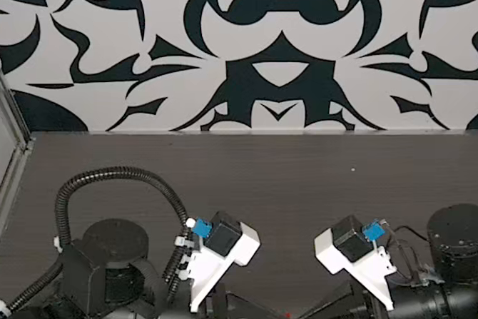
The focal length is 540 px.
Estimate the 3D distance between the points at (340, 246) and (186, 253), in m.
0.143
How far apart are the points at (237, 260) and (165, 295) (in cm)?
8.0
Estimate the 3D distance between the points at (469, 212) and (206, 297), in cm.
25.1
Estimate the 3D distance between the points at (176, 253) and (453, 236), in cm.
24.5
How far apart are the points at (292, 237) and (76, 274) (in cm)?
19.8
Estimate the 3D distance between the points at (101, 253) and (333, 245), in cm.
20.4
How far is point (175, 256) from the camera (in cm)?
49.6
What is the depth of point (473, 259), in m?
0.465
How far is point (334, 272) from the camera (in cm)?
50.2
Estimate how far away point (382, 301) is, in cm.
51.1
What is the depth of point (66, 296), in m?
0.479
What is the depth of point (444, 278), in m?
0.497
